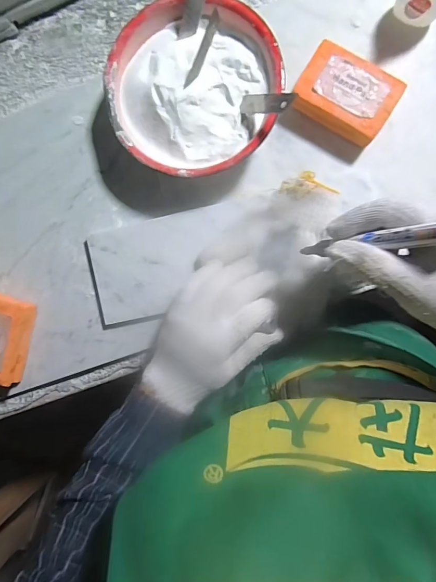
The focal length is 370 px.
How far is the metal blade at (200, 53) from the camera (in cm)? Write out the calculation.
Edges: (215, 9), (186, 88)
Actual span ≈ 7.6 cm
Span in pixels = sqrt((215 - 186)^2 + (88 - 9)^2) = 84 px
Depth = focal length * actual span / span in pixels = 370 * 7.6 / 84 = 33.5 cm
